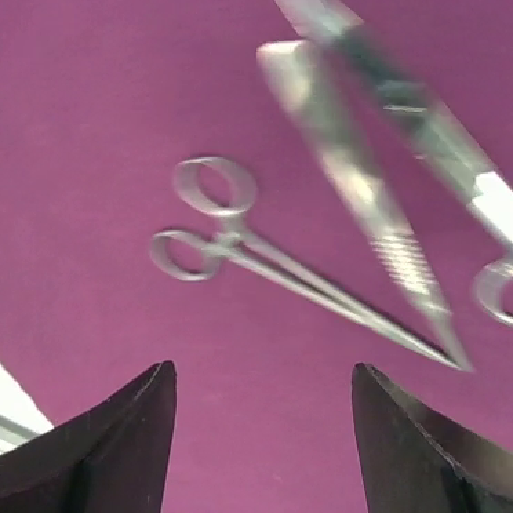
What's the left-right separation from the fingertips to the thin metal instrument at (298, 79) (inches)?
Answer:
right: 0.4 inches
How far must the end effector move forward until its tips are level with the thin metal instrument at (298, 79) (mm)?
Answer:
74 millimeters
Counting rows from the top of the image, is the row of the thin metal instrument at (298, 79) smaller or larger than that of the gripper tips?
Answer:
smaller
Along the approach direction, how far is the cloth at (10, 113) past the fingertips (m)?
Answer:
0.101 meters
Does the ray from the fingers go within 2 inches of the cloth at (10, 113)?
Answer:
no
